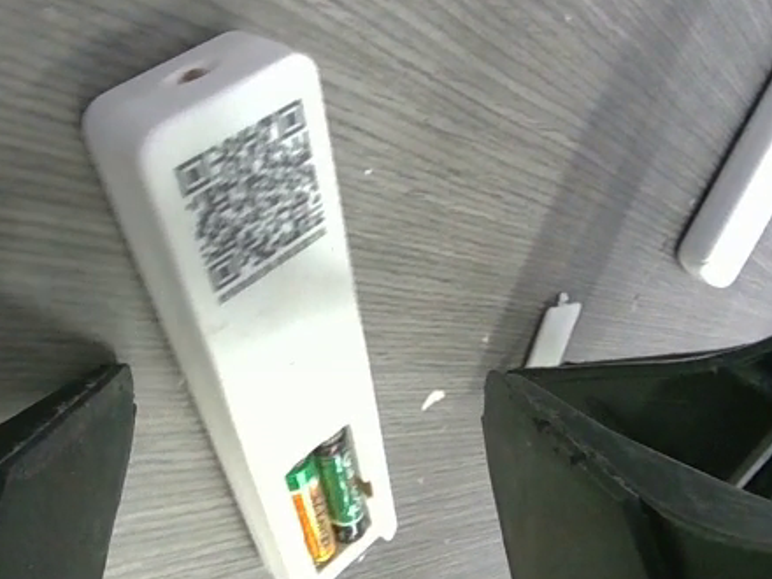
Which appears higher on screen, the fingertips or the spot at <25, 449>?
The fingertips are higher in the 2D image.
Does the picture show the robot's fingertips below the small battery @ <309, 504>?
No.
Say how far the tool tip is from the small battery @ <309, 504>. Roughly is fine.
About 5 centimetres from the small battery @ <309, 504>.
